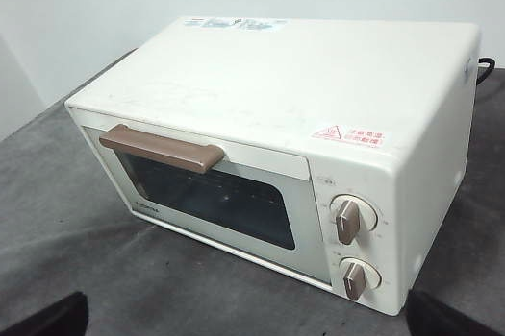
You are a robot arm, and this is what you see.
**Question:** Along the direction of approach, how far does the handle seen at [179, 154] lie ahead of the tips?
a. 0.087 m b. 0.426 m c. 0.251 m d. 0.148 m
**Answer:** c.

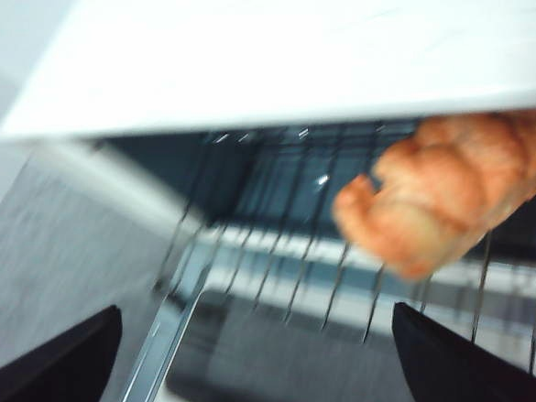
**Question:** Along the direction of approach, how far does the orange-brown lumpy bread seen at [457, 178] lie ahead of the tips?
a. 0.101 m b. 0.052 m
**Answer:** b.

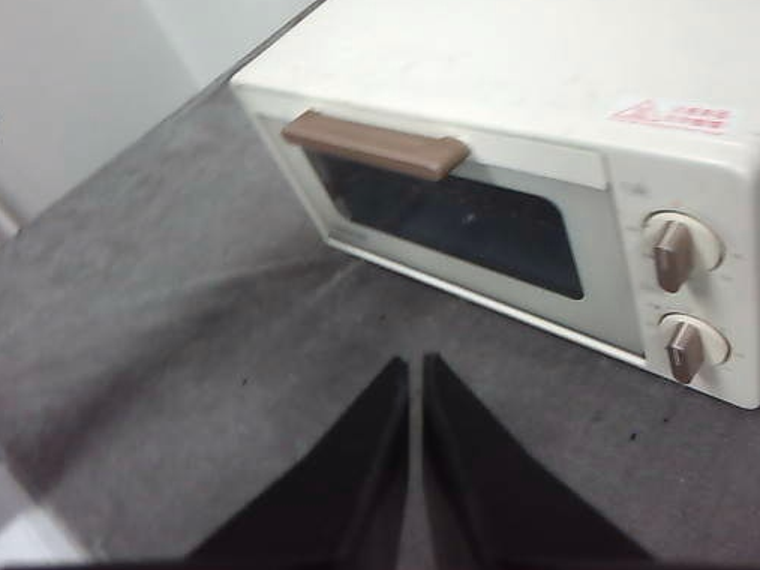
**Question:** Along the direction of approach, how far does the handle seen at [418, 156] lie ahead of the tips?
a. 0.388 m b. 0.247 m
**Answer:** b.

